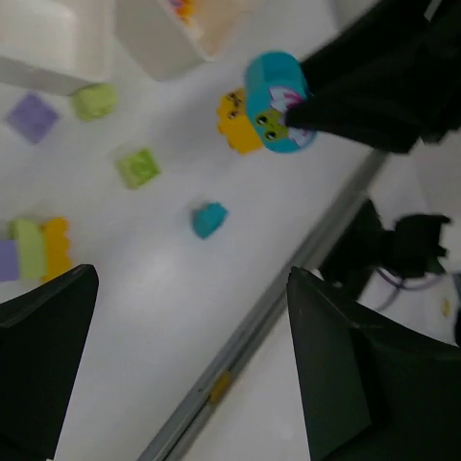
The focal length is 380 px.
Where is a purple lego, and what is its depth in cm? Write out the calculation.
Position in the image: (33, 119)
Opposite edges: (20, 133), (45, 103)
Size in pixels = √((45 − 20)² + (133 − 103)²) = 39 px
Physical size ≈ 3.4 cm
Distance = focal length × physical size ÷ size in pixels = 380 × 3.4 ÷ 39 = 33.1 cm
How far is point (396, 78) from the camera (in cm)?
20.9
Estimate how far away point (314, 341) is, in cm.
10.7
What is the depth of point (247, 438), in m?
0.47
